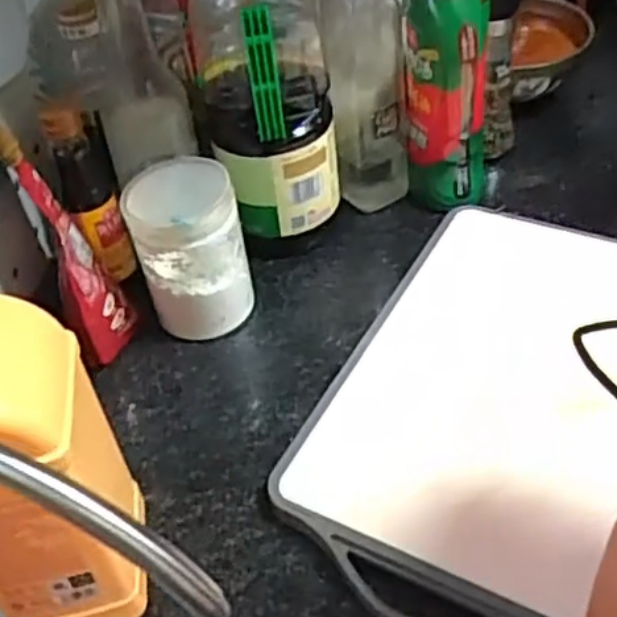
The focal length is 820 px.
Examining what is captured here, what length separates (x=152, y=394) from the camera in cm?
62.8

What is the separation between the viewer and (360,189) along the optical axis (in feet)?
2.541

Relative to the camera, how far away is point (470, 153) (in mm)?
713

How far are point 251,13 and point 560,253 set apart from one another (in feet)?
1.053

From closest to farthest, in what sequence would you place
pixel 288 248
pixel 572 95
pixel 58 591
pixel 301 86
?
pixel 58 591 → pixel 301 86 → pixel 288 248 → pixel 572 95

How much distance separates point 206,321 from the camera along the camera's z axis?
65.1 cm

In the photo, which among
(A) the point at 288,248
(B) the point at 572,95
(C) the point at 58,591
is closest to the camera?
(C) the point at 58,591

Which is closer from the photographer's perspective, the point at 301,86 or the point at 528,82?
the point at 301,86

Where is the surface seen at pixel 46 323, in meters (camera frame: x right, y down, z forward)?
(-0.138, 0.007, 0.432)

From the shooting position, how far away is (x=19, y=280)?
0.639 meters

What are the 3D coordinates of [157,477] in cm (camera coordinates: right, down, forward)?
(-10.4, 11.6, 57.2)

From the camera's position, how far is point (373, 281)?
699mm

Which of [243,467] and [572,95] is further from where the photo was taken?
[572,95]

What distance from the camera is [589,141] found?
82.1cm

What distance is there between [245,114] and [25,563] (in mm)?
372

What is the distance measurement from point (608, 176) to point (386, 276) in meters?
0.247

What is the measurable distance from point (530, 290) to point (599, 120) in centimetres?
27.1

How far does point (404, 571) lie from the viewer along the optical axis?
1.623ft

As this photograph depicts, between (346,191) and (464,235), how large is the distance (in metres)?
0.129

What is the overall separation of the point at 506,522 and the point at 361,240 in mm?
308

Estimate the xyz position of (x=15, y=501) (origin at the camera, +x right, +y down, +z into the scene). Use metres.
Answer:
(-0.143, 0.093, 0.404)

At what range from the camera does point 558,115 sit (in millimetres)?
866

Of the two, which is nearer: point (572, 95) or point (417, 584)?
point (417, 584)
